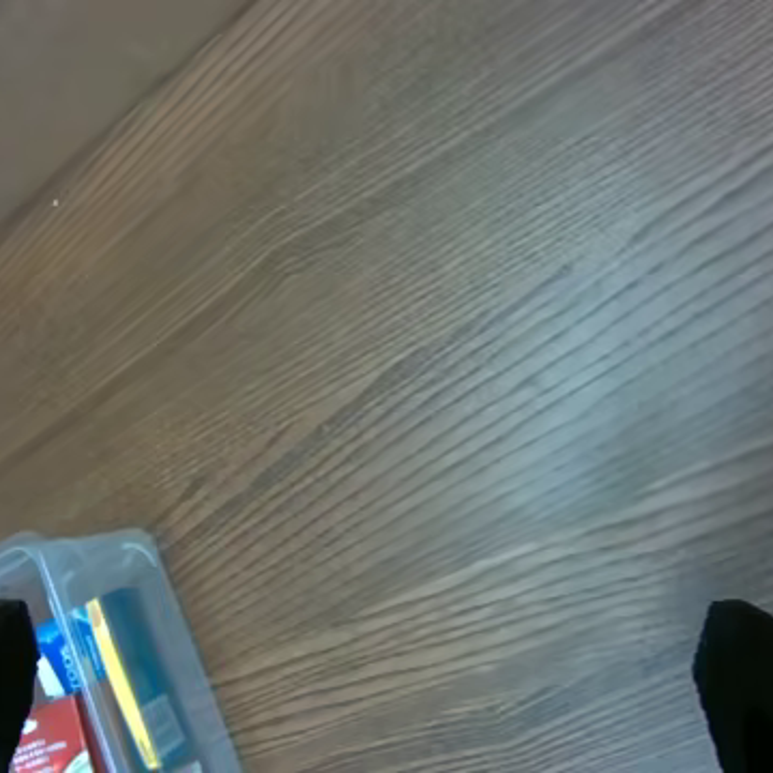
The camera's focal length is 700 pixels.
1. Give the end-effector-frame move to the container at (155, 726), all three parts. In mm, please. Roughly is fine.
127 mm to the left, 302 mm down and 231 mm forward
